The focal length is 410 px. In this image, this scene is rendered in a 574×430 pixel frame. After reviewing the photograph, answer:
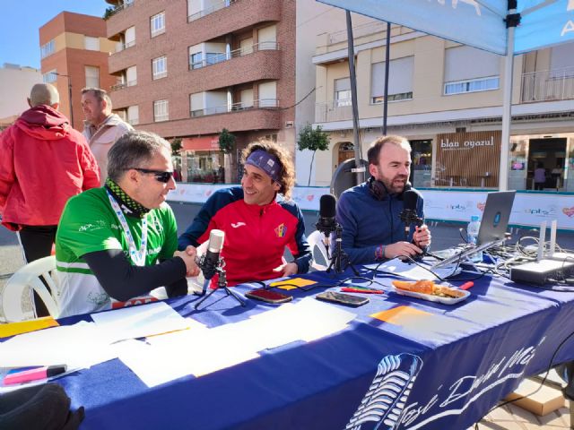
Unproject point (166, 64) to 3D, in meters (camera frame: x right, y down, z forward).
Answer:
(-8.81, -11.03, 30.03)

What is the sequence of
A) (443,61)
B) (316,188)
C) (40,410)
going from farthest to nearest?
1. (443,61)
2. (316,188)
3. (40,410)

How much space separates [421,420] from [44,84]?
3.68 m

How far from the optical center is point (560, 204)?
9414 millimetres

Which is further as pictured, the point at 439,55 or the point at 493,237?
the point at 439,55

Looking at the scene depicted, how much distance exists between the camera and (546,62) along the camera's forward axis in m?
16.4

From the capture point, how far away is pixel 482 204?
33.1 ft

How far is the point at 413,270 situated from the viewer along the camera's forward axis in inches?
96.7

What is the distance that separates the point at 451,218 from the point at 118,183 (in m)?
10.3

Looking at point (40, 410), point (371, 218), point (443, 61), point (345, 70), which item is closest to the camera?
point (40, 410)

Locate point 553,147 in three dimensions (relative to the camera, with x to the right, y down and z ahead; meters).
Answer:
(11.53, -2.93, 17.78)

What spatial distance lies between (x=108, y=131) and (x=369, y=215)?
2685 mm

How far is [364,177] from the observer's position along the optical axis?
5027mm

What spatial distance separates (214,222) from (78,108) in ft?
142

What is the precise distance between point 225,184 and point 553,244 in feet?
47.3

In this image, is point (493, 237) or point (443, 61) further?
point (443, 61)

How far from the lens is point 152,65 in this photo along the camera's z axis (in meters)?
31.3

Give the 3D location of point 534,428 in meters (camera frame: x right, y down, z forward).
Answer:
(1.48, 1.28, 2.46)

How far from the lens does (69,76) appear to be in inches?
1478

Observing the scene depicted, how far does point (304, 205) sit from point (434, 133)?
31.3ft

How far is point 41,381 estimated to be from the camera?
1110mm

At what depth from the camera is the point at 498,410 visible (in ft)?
8.68

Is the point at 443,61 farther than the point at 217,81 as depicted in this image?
No
